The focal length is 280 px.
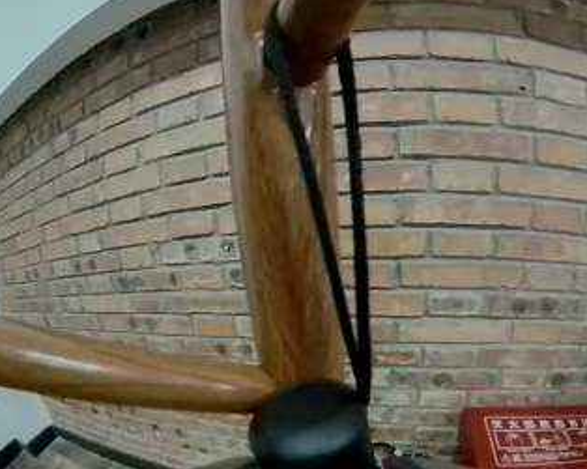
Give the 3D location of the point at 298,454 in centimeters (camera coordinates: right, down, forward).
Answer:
(0.0, 5.9, 6.1)

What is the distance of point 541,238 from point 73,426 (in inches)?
75.08

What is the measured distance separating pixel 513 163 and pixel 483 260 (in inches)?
7.17

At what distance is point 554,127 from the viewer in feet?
1.284

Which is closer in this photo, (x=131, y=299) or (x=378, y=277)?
(x=378, y=277)

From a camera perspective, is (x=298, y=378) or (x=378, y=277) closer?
(x=298, y=378)

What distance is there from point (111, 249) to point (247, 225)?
2.565 ft

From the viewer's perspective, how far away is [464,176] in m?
0.451

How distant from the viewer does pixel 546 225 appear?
1.344 ft

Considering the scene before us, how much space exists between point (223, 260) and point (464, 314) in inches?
20.01

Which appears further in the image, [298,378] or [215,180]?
[215,180]

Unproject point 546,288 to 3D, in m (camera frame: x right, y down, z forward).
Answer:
(0.484, 0.073, 0.416)

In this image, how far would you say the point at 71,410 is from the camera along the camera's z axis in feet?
3.209

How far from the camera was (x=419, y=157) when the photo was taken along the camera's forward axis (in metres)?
0.472

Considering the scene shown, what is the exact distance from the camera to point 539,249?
41.7 cm

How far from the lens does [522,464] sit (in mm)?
297

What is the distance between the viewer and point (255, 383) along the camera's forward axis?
88 millimetres
